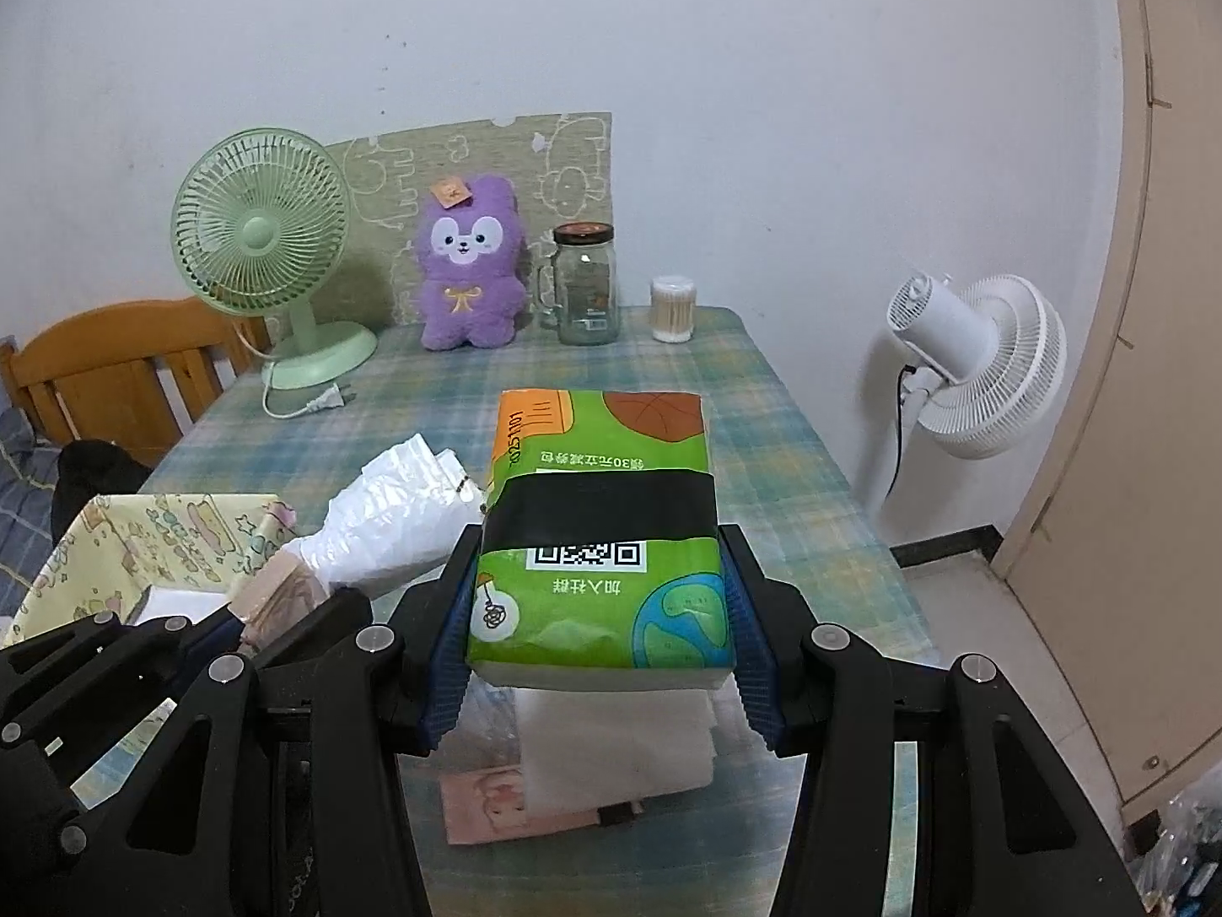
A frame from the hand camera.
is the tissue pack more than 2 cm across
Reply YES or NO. YES.
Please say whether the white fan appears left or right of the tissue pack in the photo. Right.
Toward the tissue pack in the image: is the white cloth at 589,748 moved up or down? Up.
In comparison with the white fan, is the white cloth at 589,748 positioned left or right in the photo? Left.
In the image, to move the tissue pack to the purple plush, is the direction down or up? Up.
